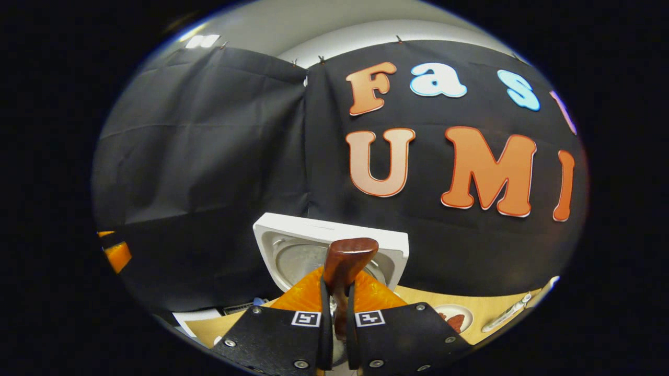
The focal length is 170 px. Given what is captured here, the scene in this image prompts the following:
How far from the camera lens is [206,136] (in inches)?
24.03

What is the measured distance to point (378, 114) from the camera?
644 millimetres

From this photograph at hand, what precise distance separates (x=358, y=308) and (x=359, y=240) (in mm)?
50

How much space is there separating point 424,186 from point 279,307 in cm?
60.8

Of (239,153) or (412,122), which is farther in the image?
(239,153)

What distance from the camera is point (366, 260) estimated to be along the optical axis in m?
0.092

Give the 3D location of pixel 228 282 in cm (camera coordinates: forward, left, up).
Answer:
(60.6, 55.7, -54.0)

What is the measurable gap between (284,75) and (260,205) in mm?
958

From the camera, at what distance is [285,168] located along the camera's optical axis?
3.022ft

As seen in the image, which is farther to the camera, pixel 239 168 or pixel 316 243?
pixel 239 168

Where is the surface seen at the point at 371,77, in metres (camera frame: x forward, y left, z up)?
(0.638, -0.181, 0.652)

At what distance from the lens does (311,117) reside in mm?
907

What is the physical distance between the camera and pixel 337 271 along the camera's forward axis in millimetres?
94

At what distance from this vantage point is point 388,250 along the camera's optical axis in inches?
6.99

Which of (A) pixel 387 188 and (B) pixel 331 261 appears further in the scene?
(A) pixel 387 188

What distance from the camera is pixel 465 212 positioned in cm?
45.6

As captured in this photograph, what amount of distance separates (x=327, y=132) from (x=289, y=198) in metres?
0.473
